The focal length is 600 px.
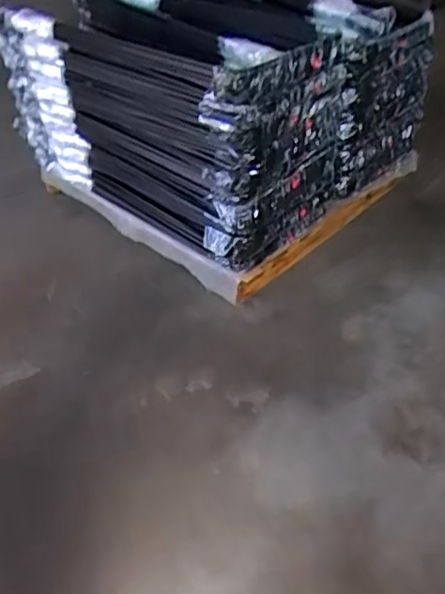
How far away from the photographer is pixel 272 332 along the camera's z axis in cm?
166.7

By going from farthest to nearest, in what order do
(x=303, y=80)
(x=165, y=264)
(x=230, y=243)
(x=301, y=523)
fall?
(x=165, y=264) > (x=230, y=243) > (x=303, y=80) > (x=301, y=523)

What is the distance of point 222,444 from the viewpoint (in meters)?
1.44

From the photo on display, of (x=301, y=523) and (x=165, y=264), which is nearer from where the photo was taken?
(x=301, y=523)

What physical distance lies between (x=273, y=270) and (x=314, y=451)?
0.59 metres

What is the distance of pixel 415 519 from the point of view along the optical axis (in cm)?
130.9

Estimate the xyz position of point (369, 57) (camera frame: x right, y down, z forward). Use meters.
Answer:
(0.401, -0.652, 1.676)

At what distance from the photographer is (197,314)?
1745mm

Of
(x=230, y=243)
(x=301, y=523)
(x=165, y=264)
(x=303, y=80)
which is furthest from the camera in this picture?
(x=165, y=264)

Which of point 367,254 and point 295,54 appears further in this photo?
point 367,254

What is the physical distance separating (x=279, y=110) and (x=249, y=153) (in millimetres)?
120

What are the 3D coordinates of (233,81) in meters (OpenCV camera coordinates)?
(0.023, -0.471, 1.336)

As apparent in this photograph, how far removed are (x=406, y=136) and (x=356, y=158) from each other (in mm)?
238

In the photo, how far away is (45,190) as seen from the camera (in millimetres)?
2186

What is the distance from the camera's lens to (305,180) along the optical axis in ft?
5.58

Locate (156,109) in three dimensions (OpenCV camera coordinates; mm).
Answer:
(-167, -470, 1527)

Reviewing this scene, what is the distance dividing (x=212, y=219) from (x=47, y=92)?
602 mm

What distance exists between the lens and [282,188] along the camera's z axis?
1.62 m

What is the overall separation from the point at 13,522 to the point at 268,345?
30.18 inches

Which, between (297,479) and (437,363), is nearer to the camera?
(297,479)

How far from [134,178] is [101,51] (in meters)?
0.42

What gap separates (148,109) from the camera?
1530 millimetres

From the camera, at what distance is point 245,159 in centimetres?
147.5
